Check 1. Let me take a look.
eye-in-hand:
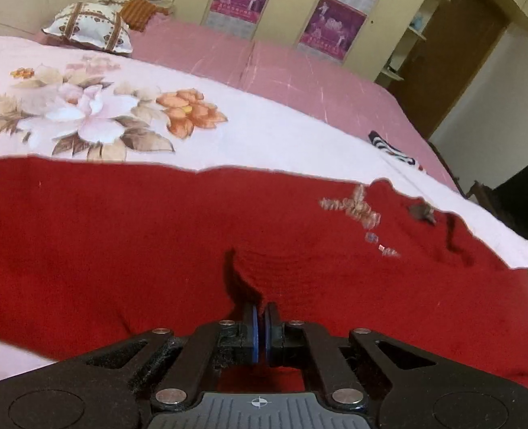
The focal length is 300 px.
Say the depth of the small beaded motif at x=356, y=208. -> 0.258 meters.
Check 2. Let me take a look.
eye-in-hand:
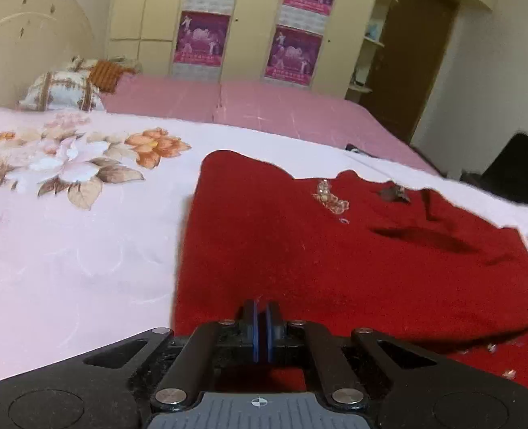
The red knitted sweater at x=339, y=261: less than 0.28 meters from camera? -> Yes.
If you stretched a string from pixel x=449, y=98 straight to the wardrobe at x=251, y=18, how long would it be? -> 2.345 meters.
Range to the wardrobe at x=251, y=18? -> 2.076 meters.
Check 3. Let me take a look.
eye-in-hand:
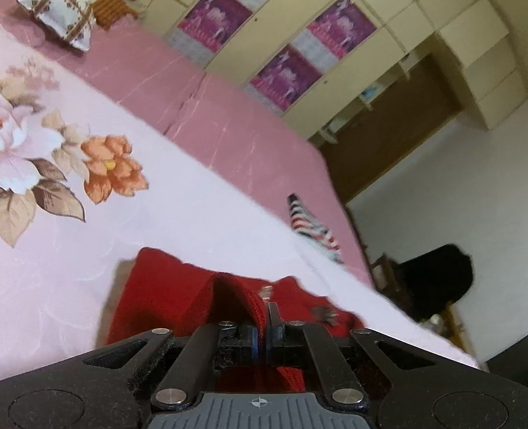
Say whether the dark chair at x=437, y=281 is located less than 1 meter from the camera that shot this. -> No.
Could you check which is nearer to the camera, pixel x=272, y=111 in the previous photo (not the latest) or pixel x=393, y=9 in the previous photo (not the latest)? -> Pixel x=272, y=111 in the previous photo (not the latest).
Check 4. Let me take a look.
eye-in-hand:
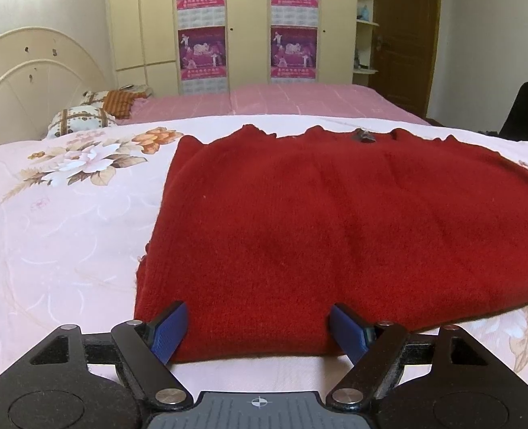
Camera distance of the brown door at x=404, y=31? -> 2.636 meters.
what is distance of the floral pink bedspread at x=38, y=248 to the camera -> 0.203 meters.
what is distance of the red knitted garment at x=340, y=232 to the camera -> 0.185 meters.
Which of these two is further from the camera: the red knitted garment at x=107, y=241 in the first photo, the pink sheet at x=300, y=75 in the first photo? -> The pink sheet.
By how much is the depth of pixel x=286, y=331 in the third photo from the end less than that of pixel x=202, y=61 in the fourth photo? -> 2.228 meters.
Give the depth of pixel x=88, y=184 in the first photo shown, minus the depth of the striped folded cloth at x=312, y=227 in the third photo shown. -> -0.950 meters.
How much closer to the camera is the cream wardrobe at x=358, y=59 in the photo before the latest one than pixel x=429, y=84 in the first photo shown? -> 0.518 meters.
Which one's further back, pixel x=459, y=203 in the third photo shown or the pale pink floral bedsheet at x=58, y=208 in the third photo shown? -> Pixel x=459, y=203 in the third photo shown.
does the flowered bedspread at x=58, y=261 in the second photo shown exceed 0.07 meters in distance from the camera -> Yes.
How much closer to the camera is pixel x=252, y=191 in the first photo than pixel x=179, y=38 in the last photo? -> 1.959 meters.
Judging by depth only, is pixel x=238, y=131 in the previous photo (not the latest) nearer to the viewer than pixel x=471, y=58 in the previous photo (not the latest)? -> Yes.
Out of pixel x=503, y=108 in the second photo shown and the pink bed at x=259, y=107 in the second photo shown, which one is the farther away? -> Pixel x=503, y=108 in the second photo shown.
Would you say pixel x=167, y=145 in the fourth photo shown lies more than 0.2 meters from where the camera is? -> Yes.
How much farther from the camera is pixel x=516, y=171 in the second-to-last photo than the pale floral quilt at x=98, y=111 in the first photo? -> 1.959 meters.
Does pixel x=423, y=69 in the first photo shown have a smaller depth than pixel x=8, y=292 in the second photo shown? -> No.
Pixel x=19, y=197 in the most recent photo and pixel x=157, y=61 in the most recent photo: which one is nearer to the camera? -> Pixel x=19, y=197 in the most recent photo.
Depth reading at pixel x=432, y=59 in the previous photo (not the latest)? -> 2.609 meters.
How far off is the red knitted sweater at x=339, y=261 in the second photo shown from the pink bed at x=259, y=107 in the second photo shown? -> 1.242 meters.
